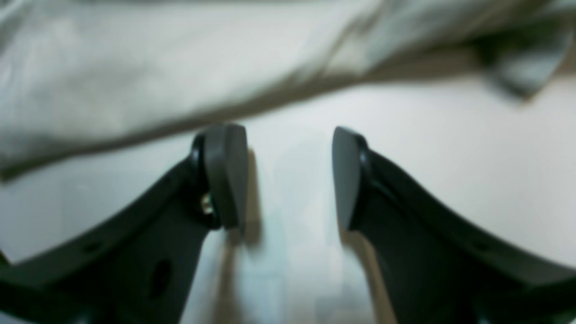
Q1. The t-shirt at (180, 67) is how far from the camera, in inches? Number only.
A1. 4.7

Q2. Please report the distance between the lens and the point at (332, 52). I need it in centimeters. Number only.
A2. 11.1

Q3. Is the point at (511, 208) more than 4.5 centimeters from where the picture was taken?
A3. yes

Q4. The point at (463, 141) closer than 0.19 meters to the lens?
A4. yes

